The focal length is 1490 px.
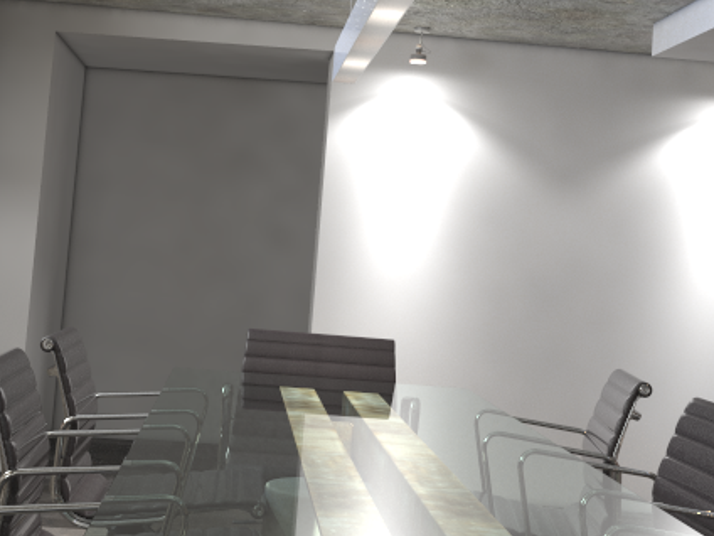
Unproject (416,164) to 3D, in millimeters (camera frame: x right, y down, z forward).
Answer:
(279, -484, 6962)

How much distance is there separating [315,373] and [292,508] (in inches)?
96.7

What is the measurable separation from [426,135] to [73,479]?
139 inches

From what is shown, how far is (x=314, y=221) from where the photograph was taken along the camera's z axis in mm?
8298

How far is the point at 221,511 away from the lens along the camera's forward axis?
2.20 meters

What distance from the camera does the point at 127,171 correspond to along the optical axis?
323 inches

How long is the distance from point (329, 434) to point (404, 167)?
3828 millimetres

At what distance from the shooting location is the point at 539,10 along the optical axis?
6.06m

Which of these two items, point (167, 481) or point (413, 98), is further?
point (413, 98)

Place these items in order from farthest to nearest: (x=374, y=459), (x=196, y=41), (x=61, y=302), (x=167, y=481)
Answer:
(x=61, y=302) > (x=196, y=41) > (x=374, y=459) > (x=167, y=481)

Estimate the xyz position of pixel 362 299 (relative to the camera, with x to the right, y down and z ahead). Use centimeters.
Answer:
(3, 14, 695)

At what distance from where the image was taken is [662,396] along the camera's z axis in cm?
707

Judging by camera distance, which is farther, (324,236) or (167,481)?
(324,236)

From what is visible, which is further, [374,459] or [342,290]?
[342,290]

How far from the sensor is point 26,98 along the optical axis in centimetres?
682

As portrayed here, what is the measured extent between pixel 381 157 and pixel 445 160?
0.30m

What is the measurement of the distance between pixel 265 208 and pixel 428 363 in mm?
1722

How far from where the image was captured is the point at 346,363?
4.75 meters

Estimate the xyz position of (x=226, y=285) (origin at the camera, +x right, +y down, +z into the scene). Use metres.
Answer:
(-0.72, 0.09, 8.27)

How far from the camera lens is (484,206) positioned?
6992 millimetres

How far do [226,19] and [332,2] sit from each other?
806 millimetres

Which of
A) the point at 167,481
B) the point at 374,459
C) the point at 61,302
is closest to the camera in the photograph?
the point at 167,481

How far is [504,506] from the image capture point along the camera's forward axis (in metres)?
2.45
